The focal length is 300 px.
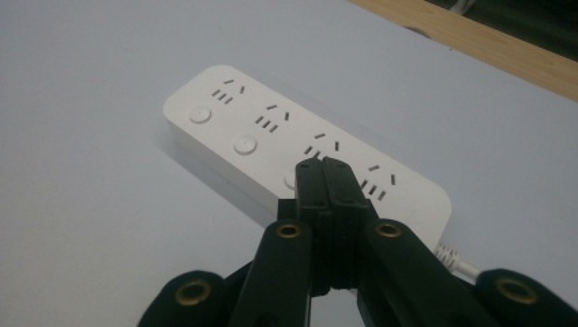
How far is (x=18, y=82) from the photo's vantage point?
0.855 feet

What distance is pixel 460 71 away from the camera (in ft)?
0.915

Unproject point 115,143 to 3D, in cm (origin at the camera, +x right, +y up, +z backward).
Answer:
(-13.5, 1.5, -23.0)

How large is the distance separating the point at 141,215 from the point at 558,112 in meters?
0.349

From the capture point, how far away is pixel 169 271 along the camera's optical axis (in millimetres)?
183

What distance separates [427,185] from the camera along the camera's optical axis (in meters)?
0.181

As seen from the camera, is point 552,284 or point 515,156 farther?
point 515,156

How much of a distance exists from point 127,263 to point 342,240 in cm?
16.3

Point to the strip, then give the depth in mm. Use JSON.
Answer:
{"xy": [246, 128], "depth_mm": 201}

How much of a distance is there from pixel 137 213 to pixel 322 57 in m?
0.210

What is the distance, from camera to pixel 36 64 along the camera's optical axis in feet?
0.894

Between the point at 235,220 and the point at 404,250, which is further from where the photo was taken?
the point at 235,220

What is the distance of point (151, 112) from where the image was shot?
0.247 meters

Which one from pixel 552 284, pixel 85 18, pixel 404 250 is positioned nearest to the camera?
pixel 404 250

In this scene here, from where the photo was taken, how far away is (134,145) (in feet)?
0.754

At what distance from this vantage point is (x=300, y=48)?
0.293 meters

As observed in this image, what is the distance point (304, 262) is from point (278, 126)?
0.149 metres

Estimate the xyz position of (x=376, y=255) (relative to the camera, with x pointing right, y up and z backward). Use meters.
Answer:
(0.019, -0.020, -0.063)
